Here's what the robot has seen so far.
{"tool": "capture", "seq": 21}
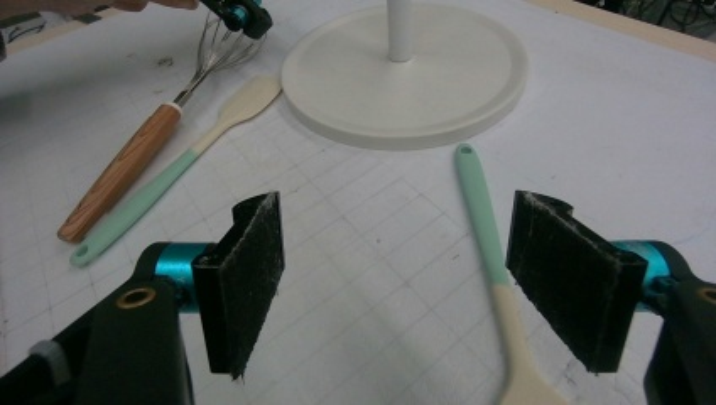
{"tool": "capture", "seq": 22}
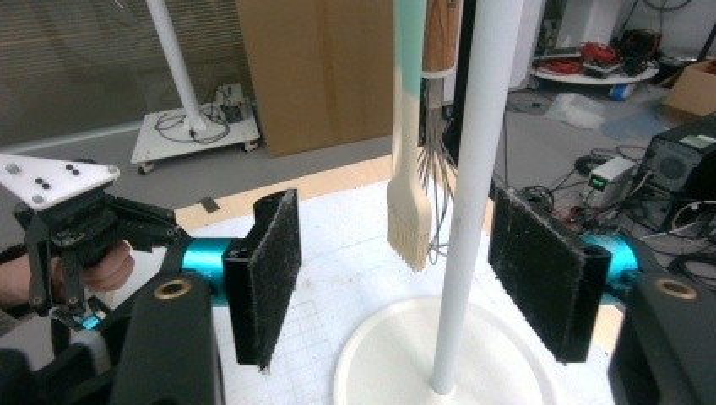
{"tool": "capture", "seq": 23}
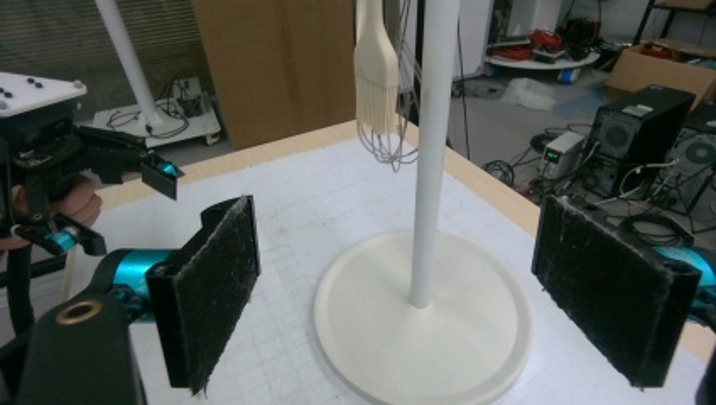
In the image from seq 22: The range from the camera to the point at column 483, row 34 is 157mm.
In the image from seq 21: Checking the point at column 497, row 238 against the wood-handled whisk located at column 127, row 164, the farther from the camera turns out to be the wood-handled whisk located at column 127, row 164.
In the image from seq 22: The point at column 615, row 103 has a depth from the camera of 2308mm.
